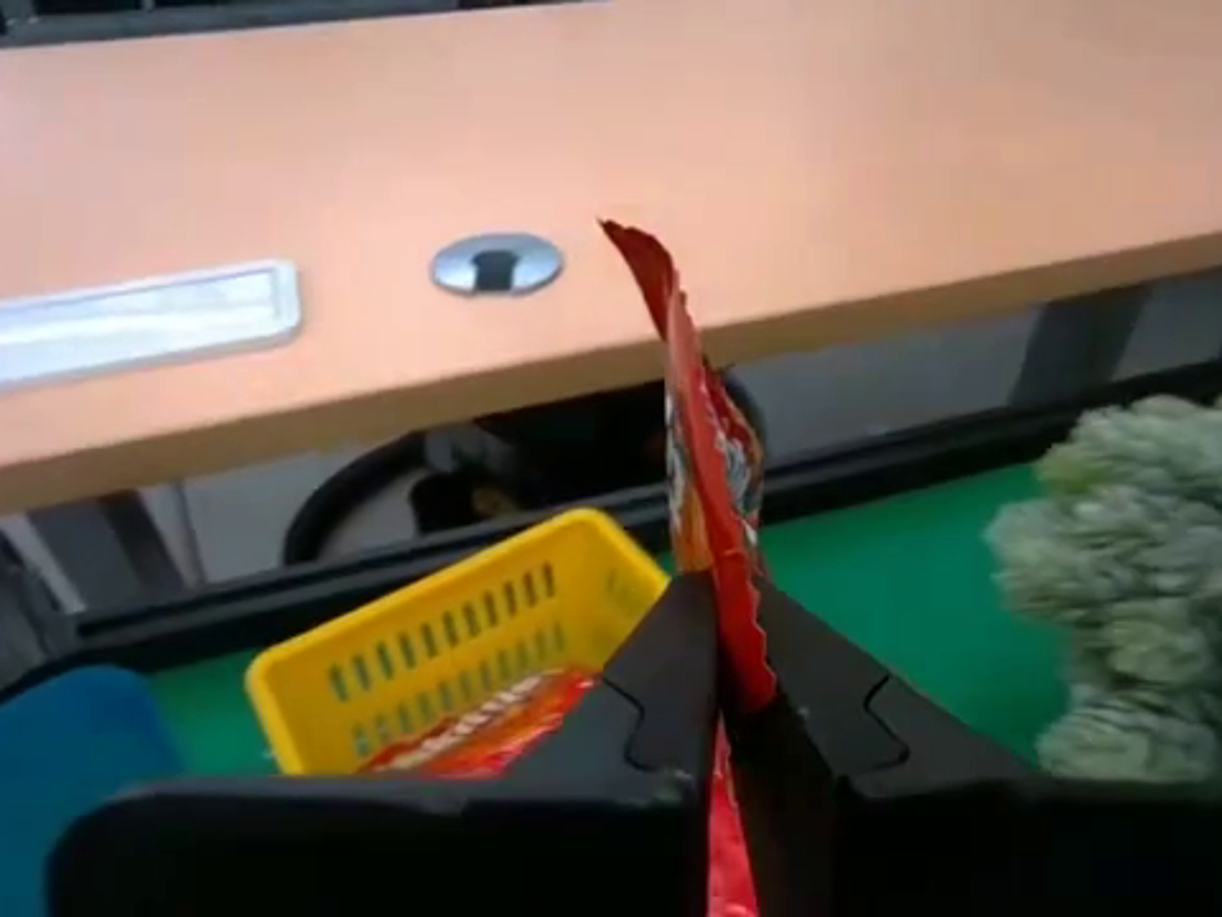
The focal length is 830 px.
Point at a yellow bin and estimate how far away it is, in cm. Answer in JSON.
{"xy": [456, 640], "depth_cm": 25.7}
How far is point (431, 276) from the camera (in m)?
0.46
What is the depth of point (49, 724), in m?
0.21
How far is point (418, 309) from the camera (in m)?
0.44
